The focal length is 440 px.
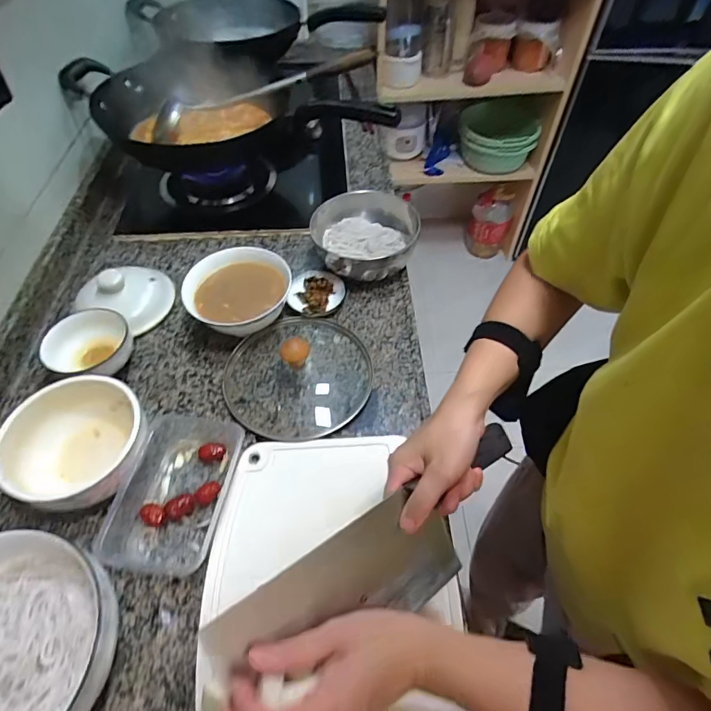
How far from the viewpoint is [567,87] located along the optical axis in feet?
4.659

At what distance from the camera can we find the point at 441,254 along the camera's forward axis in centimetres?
183.8

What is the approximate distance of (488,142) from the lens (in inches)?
60.53

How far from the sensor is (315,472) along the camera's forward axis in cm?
55.1

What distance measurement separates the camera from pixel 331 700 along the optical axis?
28.7 centimetres

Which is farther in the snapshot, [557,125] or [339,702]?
[557,125]

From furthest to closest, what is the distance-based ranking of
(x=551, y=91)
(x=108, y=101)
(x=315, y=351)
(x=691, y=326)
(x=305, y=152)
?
(x=551, y=91) → (x=305, y=152) → (x=108, y=101) → (x=315, y=351) → (x=691, y=326)

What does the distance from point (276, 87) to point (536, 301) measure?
0.673 meters

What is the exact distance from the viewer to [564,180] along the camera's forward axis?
1749 mm

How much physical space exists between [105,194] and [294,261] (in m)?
0.572

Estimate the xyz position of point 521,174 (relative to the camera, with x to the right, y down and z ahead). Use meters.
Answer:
(0.629, -0.684, 1.680)

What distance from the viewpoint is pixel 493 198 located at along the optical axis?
5.803 ft

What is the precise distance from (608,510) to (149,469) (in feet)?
1.637

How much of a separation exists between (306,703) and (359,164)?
947mm

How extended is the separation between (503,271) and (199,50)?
141.9 cm

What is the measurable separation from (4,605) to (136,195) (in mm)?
905

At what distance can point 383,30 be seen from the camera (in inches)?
48.04

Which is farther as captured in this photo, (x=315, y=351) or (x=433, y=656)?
(x=315, y=351)

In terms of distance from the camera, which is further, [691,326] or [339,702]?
[339,702]

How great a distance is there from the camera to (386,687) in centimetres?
30.0

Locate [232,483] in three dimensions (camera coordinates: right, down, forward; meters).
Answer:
(-0.146, 0.153, 0.530)

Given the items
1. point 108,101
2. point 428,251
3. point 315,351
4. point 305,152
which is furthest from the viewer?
point 428,251

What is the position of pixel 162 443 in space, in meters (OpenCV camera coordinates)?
(-0.249, 0.114, 0.572)
